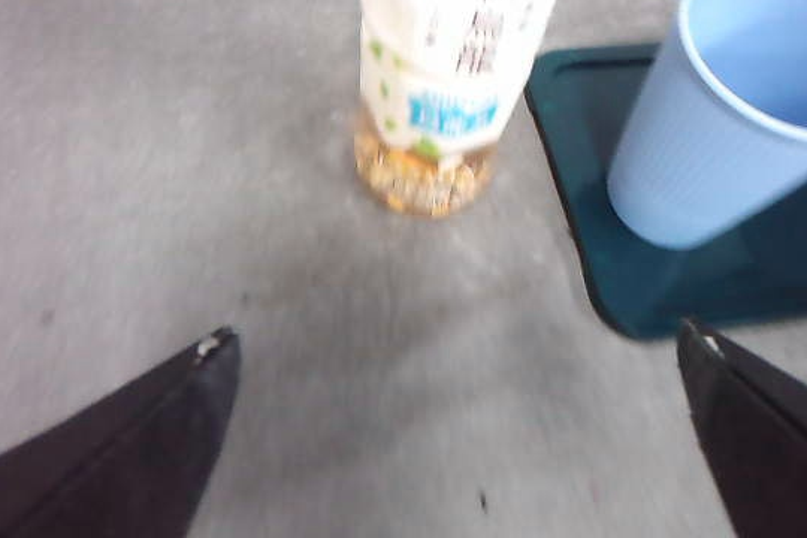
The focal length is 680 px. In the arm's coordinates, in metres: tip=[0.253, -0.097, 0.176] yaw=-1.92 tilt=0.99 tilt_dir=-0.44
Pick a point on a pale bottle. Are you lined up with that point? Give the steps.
Pale bottle: at (465, 17)
Spot straight below the gripper: (407, 513)
Error right in the picture ≈ 0.004 m
Error up in the picture ≈ 0.112 m
Picture right, in the arm's axes = (cos(yaw), sin(yaw)) = (cos(-1.92), sin(-1.92)) = (-0.342, -0.940)
Picture up, in the arm's axes = (-sin(yaw), cos(yaw)) = (0.940, -0.342)
Move = error right * picture right + error up * picture up = 0.004 * (-0.342, -0.940) + 0.112 * (0.940, -0.342) = (0.104, -0.042) m
New position = tip + move = (0.253, -0.097) + (0.104, -0.042) = (0.357, -0.139) m
Length of the move = sqrt(0.104^2 + (-0.042)^2) = 0.112 m
Lined up (within 0.02 m)? 0.112 >= 0.02, so no
